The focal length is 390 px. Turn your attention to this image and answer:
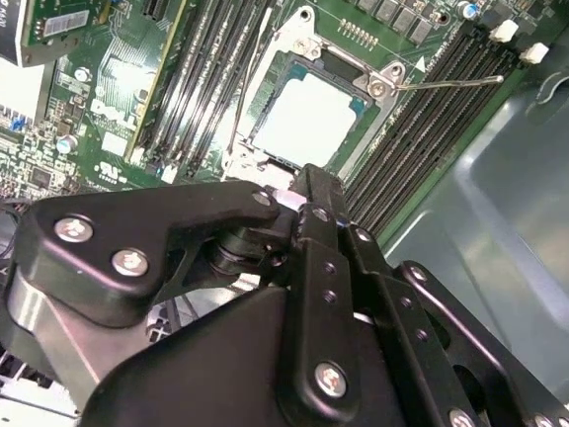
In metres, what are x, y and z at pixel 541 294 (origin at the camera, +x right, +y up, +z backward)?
(0.101, -0.032, -0.151)

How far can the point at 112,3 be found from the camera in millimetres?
195

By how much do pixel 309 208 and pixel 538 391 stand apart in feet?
0.24

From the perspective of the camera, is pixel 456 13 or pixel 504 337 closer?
pixel 504 337

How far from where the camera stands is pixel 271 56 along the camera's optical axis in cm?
20.6

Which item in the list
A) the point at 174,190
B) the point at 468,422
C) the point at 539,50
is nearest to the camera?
the point at 468,422

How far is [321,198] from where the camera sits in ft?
0.46

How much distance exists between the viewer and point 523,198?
0.18m

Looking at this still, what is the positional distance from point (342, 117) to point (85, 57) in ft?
0.47

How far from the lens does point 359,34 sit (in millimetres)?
200

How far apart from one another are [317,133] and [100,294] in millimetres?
176

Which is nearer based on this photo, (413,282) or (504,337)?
(413,282)

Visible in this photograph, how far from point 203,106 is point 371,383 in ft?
0.60

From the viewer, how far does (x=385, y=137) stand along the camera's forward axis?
228 mm

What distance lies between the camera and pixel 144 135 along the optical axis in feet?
0.70

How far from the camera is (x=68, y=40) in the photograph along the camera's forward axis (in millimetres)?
174

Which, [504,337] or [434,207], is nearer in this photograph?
[504,337]

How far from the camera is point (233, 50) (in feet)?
0.67

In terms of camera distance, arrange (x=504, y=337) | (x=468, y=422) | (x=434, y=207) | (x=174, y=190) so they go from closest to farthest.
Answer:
(x=468, y=422) → (x=174, y=190) → (x=504, y=337) → (x=434, y=207)

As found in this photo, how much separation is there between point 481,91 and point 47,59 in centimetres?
21.5

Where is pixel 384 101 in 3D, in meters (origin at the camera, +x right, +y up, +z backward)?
(0.056, 0.063, -0.217)

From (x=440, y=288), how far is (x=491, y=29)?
5.33 inches

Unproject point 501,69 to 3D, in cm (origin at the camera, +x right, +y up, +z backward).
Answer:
(11.5, 7.6, -20.3)
